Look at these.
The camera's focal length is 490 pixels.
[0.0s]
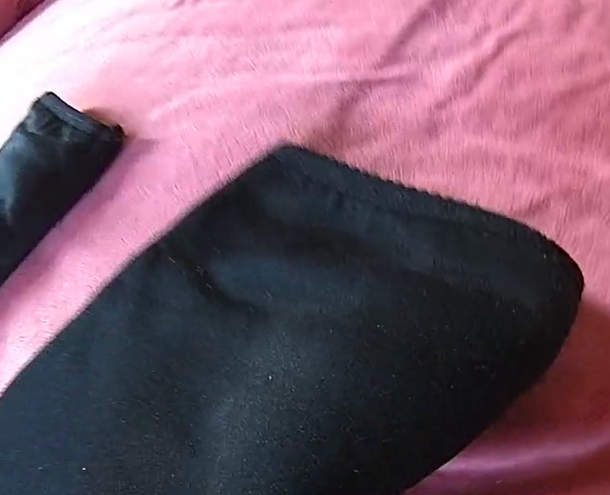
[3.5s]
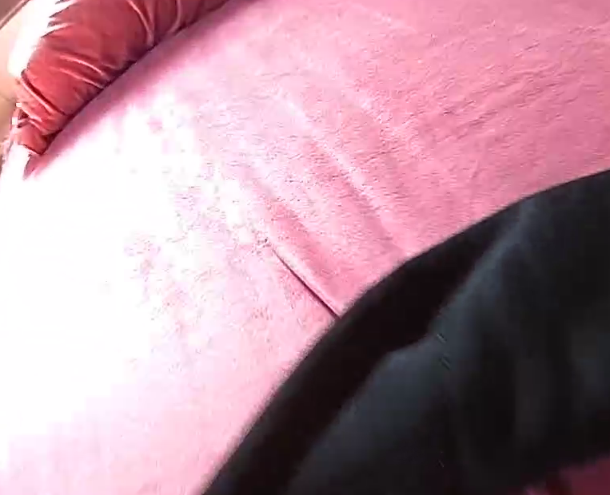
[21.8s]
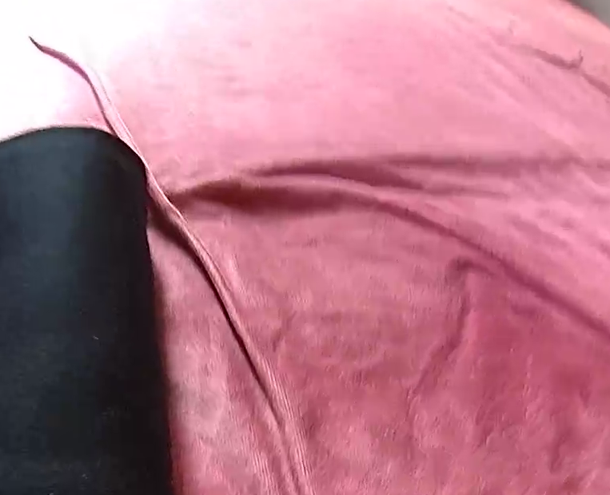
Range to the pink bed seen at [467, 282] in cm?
~20.2 cm.
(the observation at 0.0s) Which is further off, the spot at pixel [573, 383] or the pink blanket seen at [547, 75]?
The pink blanket seen at [547, 75].
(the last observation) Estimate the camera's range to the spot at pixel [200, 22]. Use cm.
~37.9 cm.
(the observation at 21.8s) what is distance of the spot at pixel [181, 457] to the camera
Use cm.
~13.4 cm.
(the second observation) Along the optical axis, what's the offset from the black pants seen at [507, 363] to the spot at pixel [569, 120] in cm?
~13.5 cm.
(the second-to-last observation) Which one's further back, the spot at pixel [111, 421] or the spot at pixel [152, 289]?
The spot at pixel [152, 289].
